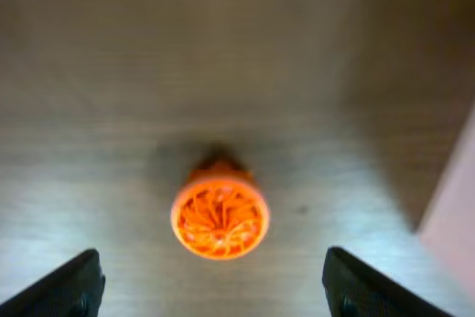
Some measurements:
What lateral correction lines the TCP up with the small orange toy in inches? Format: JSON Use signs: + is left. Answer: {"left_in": -0.1}
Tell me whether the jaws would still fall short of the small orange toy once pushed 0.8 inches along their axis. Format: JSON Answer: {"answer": true}
